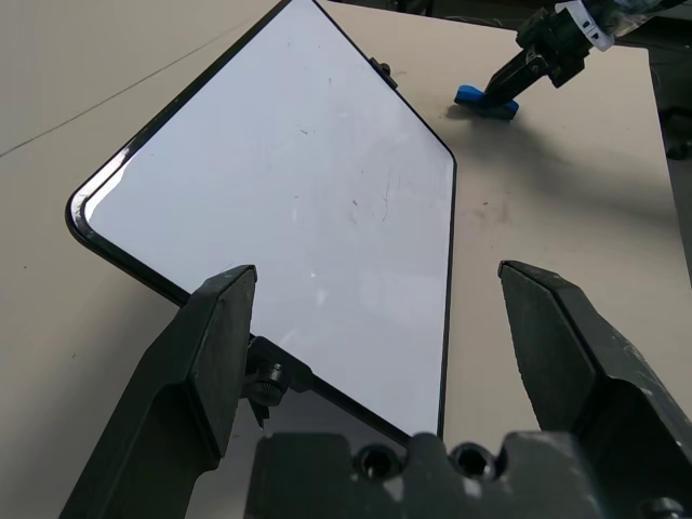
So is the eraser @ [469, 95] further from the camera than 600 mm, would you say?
No

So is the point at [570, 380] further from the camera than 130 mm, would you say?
No

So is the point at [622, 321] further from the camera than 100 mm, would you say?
Yes

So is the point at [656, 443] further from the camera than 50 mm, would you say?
Yes

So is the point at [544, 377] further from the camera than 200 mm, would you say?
No

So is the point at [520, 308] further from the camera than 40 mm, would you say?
Yes

